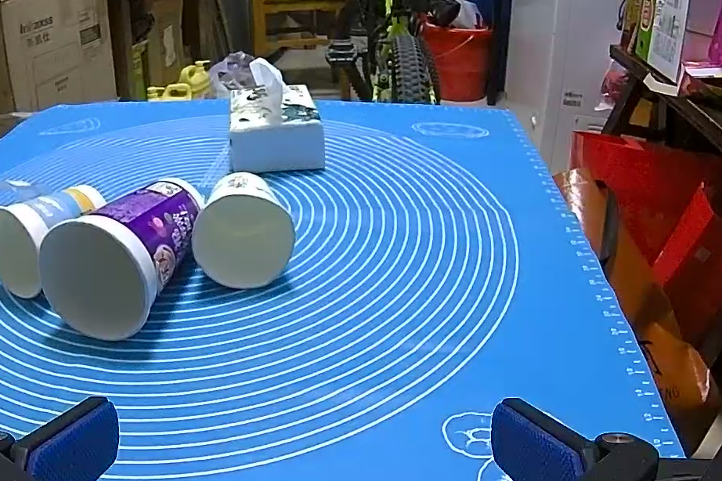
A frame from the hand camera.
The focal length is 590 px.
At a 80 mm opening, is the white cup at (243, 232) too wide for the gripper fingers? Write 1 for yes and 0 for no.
0
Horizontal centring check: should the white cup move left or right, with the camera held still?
right
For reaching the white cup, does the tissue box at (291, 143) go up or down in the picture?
down
